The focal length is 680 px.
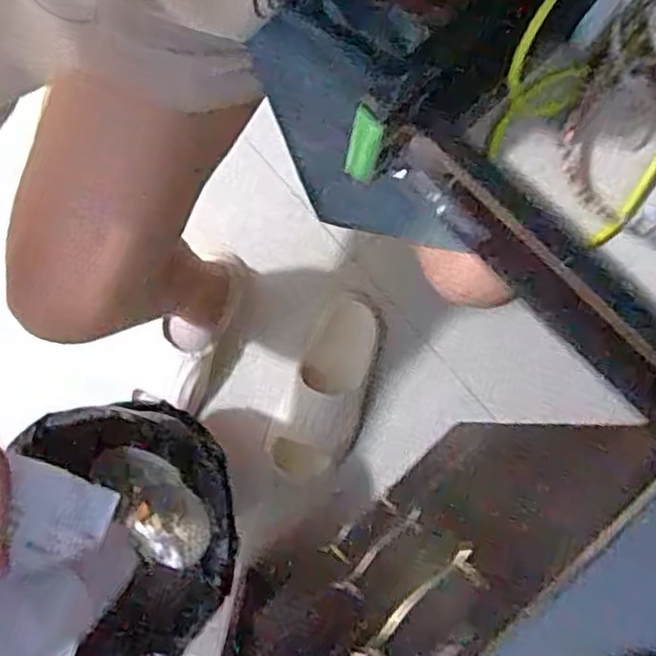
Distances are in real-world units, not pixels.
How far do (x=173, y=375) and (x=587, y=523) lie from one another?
59.3cm

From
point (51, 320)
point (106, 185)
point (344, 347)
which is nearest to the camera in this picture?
point (106, 185)

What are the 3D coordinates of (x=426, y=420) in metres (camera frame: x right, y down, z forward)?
(0.130, 0.122, 0.958)

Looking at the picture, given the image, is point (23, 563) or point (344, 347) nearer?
point (23, 563)

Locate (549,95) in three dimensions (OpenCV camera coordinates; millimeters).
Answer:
(141, -151, 443)

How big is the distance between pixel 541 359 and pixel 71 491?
1.948 ft

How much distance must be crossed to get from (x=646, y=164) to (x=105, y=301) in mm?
384

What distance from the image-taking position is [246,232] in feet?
3.31

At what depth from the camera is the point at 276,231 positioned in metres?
1.01

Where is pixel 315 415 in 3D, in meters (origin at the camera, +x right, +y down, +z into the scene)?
(-0.021, 0.115, 0.936)

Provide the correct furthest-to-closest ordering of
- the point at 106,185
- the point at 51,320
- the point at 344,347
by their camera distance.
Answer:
the point at 344,347 > the point at 51,320 > the point at 106,185

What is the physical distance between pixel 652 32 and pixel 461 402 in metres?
0.58

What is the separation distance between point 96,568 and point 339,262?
55.0cm

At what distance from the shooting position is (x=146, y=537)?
2.924 ft

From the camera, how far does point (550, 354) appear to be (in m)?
0.89

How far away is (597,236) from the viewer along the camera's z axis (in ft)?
1.44

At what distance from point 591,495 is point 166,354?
59.2 centimetres

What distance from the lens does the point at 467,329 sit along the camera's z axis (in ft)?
3.16

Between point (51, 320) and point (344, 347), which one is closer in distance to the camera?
point (51, 320)

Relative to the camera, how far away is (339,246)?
990 mm

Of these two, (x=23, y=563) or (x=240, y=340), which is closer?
(x=23, y=563)

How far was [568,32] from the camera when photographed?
1.425ft

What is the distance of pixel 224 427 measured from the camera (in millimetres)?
982
